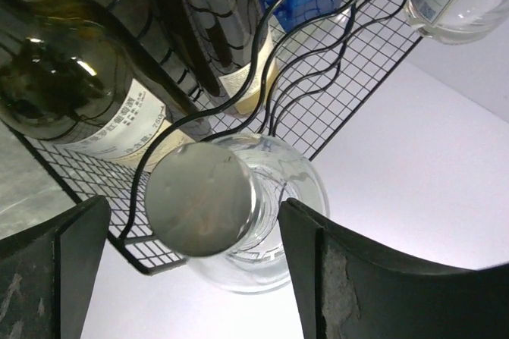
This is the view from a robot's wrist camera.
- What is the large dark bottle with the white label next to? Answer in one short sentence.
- It is next to another dark bottle in the wire rack.
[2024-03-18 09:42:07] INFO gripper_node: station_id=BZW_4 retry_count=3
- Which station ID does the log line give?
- The station ID is BZW_4.
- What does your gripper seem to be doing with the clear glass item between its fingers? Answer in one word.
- Grasping
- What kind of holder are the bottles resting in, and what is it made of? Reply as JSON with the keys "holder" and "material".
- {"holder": "mesh basket or rack", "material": "black wire"}
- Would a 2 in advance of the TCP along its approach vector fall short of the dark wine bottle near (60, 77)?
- No.
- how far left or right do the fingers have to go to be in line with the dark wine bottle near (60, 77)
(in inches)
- 2.2 in to the left to line up with the dark wine bottle near (60, 77).
